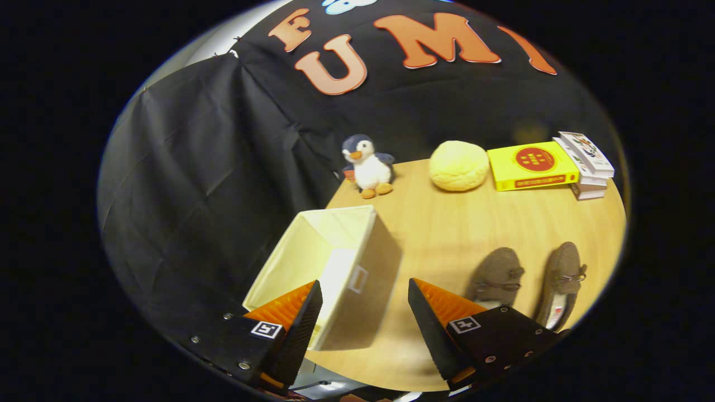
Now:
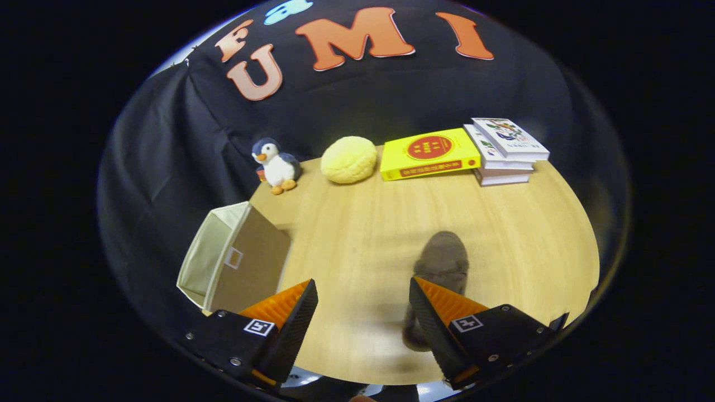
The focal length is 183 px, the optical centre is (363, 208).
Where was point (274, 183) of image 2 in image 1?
[365, 186]
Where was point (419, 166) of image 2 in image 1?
[532, 178]
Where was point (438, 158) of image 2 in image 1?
[548, 171]
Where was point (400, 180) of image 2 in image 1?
[513, 191]
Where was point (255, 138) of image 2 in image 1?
[334, 136]
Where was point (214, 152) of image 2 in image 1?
[283, 148]
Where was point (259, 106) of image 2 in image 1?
[337, 101]
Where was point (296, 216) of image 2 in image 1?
[401, 225]
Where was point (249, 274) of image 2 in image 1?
[368, 297]
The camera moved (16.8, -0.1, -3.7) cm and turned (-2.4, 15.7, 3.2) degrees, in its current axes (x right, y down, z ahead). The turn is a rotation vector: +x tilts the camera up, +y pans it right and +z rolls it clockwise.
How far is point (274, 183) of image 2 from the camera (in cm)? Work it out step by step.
In image 1: (365, 186)
Lens distortion: too large to triangulate
Depth ≈ 60.0 cm
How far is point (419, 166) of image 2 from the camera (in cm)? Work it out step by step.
In image 1: (532, 178)
Lens distortion: too large to triangulate
Depth ≈ 43.6 cm
